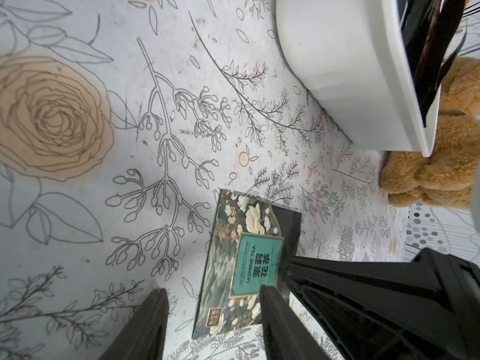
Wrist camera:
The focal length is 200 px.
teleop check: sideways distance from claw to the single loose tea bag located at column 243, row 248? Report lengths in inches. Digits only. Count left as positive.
-0.9
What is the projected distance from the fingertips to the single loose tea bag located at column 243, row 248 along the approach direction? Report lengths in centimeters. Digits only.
3.9
